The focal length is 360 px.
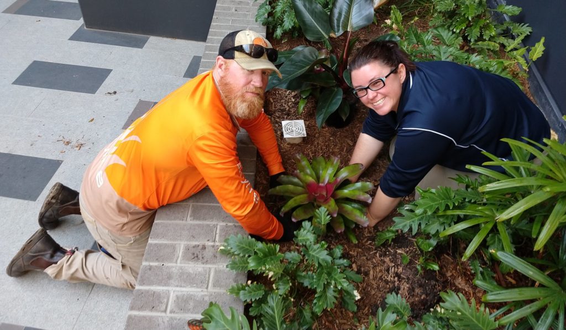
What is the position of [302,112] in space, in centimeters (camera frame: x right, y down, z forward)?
(16, -42, 287)

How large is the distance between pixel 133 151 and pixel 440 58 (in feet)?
7.22

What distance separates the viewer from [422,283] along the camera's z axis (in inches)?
77.8

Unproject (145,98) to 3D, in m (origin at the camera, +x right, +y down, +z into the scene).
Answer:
(-1.46, -0.70, 3.83)

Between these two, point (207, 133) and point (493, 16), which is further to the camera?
point (493, 16)

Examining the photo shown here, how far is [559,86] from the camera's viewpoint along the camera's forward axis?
2.85m

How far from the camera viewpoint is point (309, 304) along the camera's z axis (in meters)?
1.81

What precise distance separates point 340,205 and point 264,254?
70 cm

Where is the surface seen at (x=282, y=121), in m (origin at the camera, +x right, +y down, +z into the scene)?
(0.00, -0.32, 2.69)

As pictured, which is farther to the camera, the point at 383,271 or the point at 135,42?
the point at 135,42

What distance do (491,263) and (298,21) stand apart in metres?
1.98

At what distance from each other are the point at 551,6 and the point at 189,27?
3.75 metres

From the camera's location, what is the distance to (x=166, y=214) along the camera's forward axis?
2.04m

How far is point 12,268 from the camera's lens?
96.9 inches

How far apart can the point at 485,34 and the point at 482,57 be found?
0.47 m

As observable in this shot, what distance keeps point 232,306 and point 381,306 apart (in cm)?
80

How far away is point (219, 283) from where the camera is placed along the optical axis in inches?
70.0

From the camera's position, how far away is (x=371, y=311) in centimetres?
193

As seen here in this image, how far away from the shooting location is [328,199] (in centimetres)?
214

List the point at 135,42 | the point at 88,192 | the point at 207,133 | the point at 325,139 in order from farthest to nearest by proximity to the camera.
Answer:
the point at 135,42
the point at 325,139
the point at 88,192
the point at 207,133

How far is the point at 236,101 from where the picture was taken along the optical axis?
183cm

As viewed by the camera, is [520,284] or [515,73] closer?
[520,284]

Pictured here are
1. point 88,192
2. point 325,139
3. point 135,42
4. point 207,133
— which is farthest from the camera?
point 135,42
